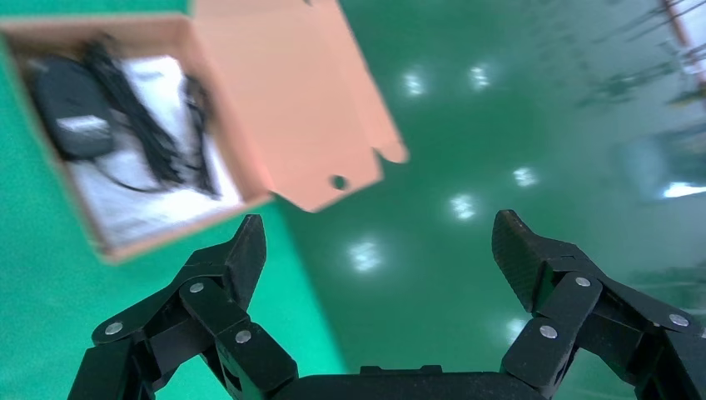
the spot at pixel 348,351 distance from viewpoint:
49 centimeters.
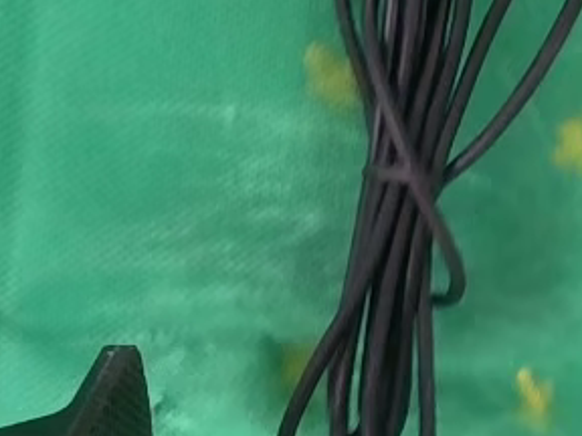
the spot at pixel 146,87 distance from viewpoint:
16 centimeters.
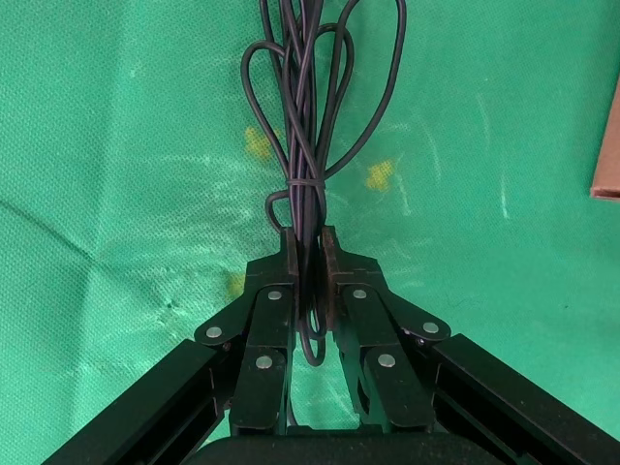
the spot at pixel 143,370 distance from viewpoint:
16 centimeters.
